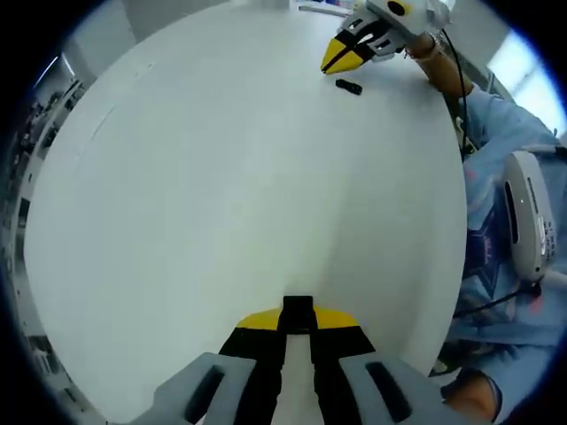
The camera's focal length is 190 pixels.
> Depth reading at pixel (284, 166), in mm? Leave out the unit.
150
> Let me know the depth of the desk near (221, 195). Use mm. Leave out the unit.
142
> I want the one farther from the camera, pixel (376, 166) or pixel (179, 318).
pixel (376, 166)
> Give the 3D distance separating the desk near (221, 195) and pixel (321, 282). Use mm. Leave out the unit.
101
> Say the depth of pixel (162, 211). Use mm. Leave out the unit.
135
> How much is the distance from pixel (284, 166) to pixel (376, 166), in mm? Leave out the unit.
85
